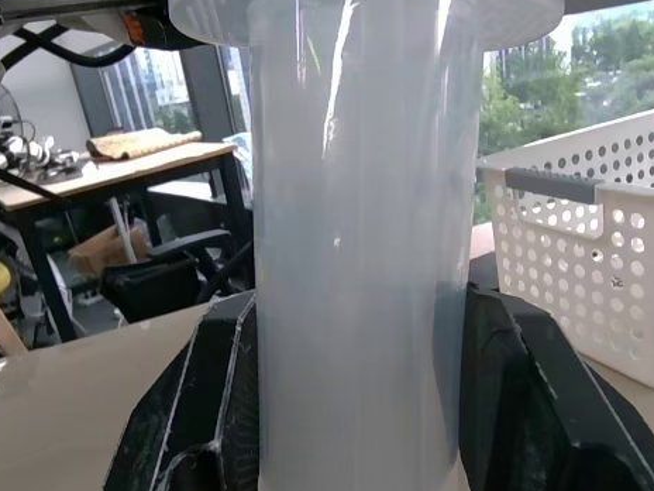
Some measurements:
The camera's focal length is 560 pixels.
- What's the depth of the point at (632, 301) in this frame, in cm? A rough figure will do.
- 31 centimeters
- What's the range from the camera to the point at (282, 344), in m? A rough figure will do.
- 0.08 meters
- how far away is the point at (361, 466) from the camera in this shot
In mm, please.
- 81 millimeters
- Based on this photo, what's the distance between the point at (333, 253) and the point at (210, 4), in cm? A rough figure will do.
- 4 centimeters
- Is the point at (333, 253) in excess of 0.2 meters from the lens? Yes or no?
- No
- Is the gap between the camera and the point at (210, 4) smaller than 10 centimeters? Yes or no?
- Yes
